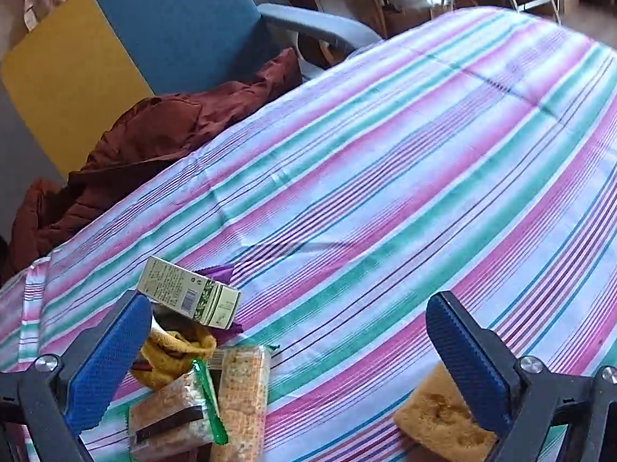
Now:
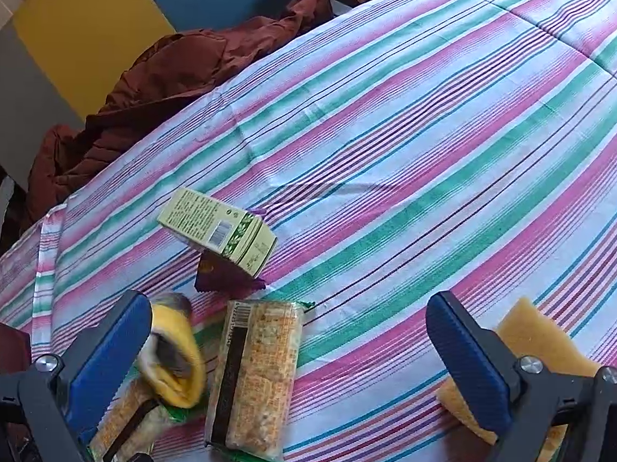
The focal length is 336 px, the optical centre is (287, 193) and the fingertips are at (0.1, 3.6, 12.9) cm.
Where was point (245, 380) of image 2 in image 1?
[222, 414]
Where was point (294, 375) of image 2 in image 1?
[266, 409]
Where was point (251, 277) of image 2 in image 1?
[224, 328]
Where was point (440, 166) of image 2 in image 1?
[392, 222]
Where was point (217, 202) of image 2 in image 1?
[184, 269]
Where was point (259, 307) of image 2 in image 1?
[231, 351]
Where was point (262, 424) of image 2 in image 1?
[240, 452]
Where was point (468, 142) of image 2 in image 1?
[418, 199]
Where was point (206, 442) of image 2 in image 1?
out of view
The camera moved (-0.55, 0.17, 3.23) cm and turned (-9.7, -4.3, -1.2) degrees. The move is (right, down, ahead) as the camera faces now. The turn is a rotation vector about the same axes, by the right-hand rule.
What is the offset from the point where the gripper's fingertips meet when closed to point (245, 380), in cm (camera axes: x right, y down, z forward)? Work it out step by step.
Same point in image 1: (222, 414)
Lens distortion: too large to triangulate
Depth by eye ~ 17.4 cm
Right of the camera ~ -2.4 cm
Down from the camera ~ 10.9 cm
Offset = (right, down, depth) - fingertips = (-2.4, 10.9, 17.4) - (0.1, 3.6, 12.9) = (-2.5, 7.3, 4.5) cm
Would the fingertips close on that exact spot? no
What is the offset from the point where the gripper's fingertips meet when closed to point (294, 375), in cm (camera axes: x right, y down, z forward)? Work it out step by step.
Same point in image 1: (266, 409)
Lens distortion: too large to triangulate
Depth by eye ~ 17.6 cm
Right of the camera ~ 0.4 cm
Down from the camera ~ 10.6 cm
Offset = (right, down, depth) - fingertips = (0.4, 10.6, 17.6) - (0.1, 3.6, 12.9) = (0.3, 7.0, 4.7) cm
Would the fingertips close on that exact spot? no
